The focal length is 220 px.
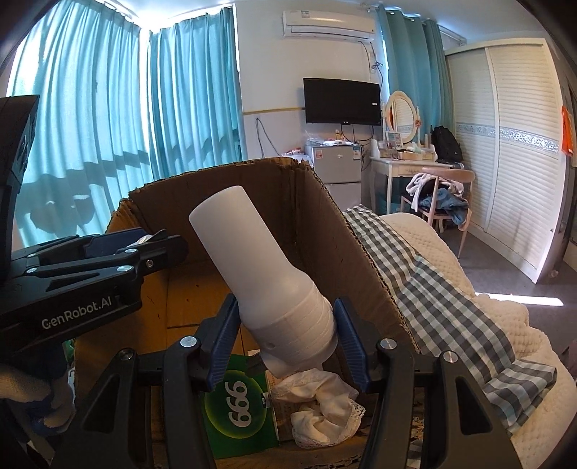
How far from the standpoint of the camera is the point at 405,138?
180.2 centimetres

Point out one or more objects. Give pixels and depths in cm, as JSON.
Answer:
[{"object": "checked blanket", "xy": [433, 289], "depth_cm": 25.1}, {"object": "crumpled white cloth", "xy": [321, 408], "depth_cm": 12.4}]

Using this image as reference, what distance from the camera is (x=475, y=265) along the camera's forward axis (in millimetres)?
1376

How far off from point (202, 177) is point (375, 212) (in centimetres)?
212.5

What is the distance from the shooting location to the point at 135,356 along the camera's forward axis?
0.06 metres

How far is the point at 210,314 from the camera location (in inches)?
10.84

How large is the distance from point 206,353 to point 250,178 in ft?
0.71

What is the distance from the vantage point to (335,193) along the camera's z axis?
1743mm

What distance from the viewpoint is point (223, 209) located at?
0.10 metres

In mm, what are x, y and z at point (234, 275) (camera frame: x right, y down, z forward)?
(-24, 15, 101)

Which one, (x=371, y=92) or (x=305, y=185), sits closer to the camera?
(x=305, y=185)

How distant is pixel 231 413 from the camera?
0.13 metres

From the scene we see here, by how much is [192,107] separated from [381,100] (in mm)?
1826

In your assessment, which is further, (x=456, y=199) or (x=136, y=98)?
(x=136, y=98)

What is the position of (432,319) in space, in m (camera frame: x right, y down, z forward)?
(0.174, 0.093, 0.216)

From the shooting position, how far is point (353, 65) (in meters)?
1.55

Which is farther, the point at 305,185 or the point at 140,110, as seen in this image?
the point at 140,110

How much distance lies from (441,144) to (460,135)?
37.9 cm
